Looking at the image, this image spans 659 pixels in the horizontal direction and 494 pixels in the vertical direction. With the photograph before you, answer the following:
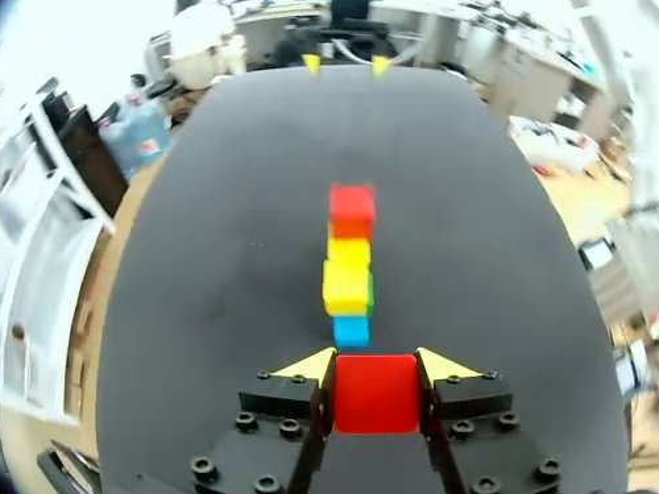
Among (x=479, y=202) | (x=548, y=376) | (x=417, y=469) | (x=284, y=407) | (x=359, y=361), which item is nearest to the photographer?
(x=284, y=407)

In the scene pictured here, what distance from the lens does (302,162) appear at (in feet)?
1.329

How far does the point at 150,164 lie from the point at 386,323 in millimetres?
2163

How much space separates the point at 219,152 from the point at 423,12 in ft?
8.698

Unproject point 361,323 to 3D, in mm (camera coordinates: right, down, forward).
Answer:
(27, 68, 239)

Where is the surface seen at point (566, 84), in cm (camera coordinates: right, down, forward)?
(162.4, -119.9, 117.8)

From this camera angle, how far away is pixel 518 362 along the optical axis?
0.228m

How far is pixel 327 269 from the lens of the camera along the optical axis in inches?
8.06

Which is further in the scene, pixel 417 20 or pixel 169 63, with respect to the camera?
pixel 417 20

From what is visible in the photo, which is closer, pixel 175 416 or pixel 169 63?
pixel 175 416

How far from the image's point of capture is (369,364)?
3.75 inches

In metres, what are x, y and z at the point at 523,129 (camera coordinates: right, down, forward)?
(1.312, -0.835, 1.452)

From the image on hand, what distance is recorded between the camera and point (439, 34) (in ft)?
6.497

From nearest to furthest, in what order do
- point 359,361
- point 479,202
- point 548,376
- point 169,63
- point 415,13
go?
point 359,361 < point 548,376 < point 479,202 < point 169,63 < point 415,13

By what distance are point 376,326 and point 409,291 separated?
5.3cm

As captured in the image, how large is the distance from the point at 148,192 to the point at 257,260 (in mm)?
264

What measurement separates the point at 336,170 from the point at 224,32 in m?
1.957

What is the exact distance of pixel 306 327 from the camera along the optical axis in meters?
0.270

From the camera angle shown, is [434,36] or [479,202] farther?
[434,36]

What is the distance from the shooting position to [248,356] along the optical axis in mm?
255

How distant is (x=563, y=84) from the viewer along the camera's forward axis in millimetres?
1184

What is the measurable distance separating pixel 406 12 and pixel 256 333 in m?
2.878

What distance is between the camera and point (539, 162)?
150.3cm
